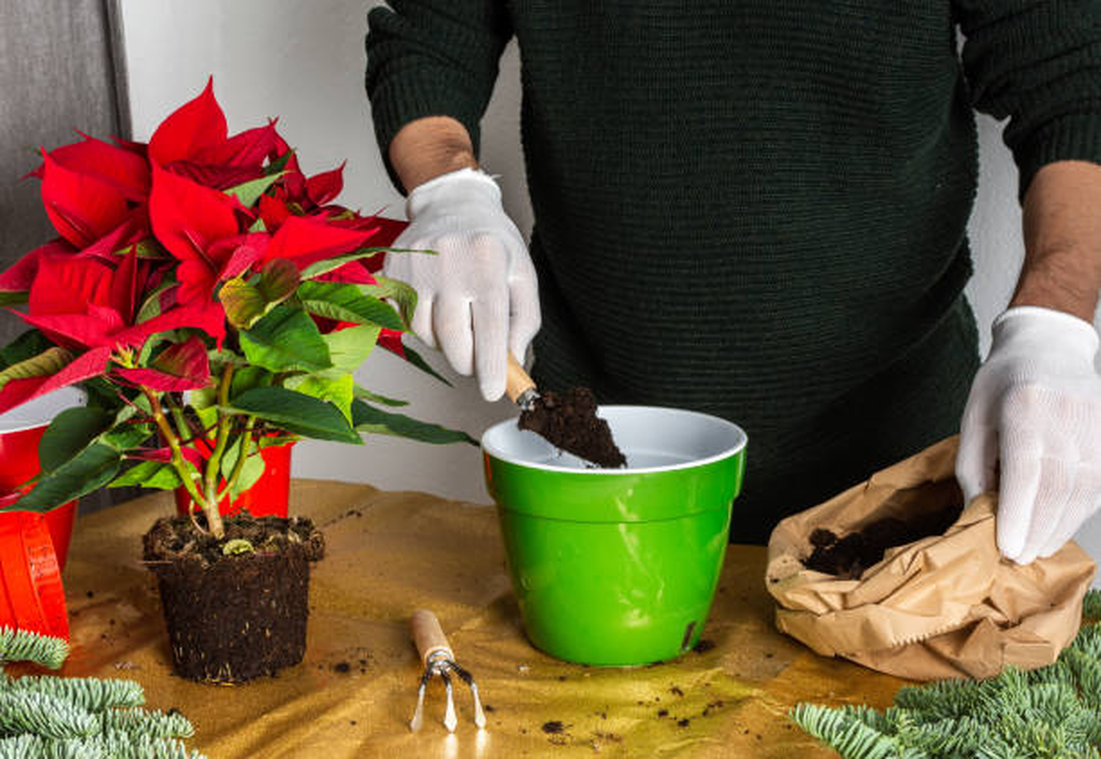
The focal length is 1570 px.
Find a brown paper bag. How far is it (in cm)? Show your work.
Location: (929, 585)
Endpoints: (770, 560), (1080, 610)
Span in the image = √((1080 − 770)² + (610 − 560)²) = 314 px
Physical span ≈ 21.4 cm
Distance = focal length × physical span ÷ span in the image = 1570 × 21.4 ÷ 314 = 107.0 cm
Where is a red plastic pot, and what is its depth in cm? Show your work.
Location: (259, 491)
Endpoints: (179, 513), (288, 475)
Span in the image = √((288 − 179)² + (513 − 475)²) = 115 px
Physical span ≈ 9.7 cm
Distance = focal length × physical span ÷ span in the image = 1570 × 9.7 ÷ 115 = 132.4 cm
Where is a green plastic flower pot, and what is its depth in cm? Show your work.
Location: (617, 533)
Endpoints: (538, 646), (700, 414)
Span in the image = √((700 − 538)² + (646 − 414)²) = 283 px
Physical span ≈ 19.8 cm
Distance = focal length × physical span ÷ span in the image = 1570 × 19.8 ÷ 283 = 109.8 cm
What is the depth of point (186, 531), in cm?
111.0
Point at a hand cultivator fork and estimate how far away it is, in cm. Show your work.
Location: (441, 668)
Endpoints: (421, 610), (454, 731)
Span in the image = √((454 − 421)² + (731 − 610)²) = 125 px
Physical span ≈ 8.6 cm
Distance = focal length × physical span ÷ span in the image = 1570 × 8.6 ÷ 125 = 108.0 cm
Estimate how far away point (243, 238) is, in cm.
100.5
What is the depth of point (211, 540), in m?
1.101
